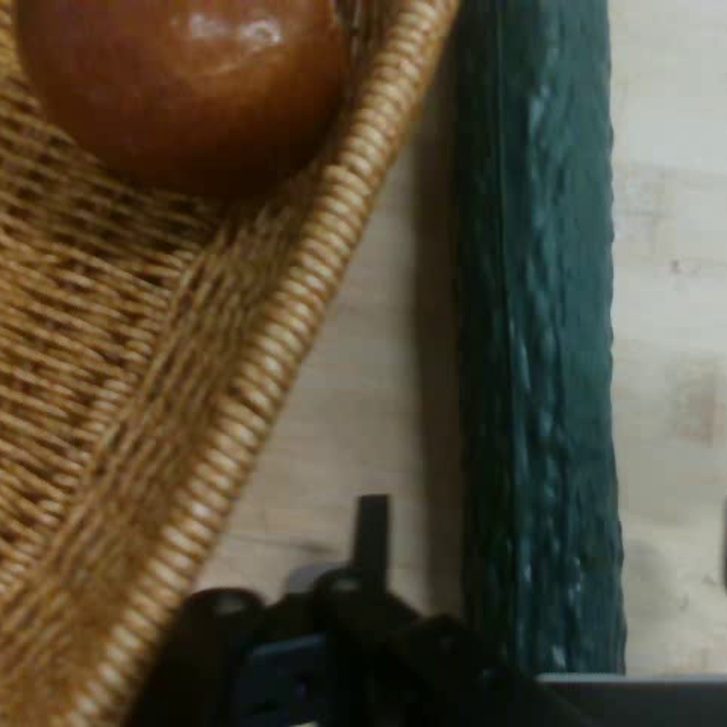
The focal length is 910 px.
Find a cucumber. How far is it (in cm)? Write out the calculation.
Location: (541, 379)
Endpoints: (457, 339), (613, 335)
Size in the image = √((613 - 457)² + (339 - 335)²) = 156 px
Real size ≈ 3.5 cm
Distance from the camera = focal length × real size / size in the image = 910 × 3.5 / 156 = 20.4 cm
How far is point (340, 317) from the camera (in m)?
0.229
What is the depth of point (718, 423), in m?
0.226
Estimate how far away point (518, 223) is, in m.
0.197
